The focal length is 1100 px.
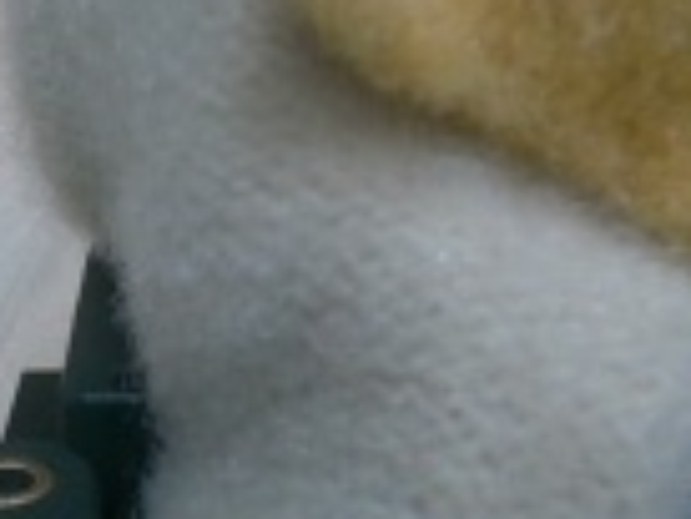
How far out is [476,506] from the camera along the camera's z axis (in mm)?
62

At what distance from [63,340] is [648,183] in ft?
0.617

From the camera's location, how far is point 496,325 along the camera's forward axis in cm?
6.2

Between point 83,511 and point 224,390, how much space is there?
1.5cm

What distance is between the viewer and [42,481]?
0.079 metres

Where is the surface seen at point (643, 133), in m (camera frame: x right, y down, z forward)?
(0.016, -0.007, 0.064)

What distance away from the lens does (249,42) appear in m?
0.066

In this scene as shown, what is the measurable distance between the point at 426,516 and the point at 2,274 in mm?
194

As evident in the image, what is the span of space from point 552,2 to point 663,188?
0.012 meters

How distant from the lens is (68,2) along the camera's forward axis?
0.076 m

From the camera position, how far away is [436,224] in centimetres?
6.3

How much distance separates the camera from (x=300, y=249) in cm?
6.5

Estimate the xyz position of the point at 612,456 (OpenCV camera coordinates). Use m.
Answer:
(0.015, 0.011, 0.063)

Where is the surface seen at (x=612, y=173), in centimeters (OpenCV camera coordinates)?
(1.5, -0.5, 6.4)

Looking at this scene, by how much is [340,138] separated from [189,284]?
1.4 centimetres

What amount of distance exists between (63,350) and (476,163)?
184mm

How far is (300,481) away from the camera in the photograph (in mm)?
65

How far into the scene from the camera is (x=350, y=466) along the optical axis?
0.064 metres
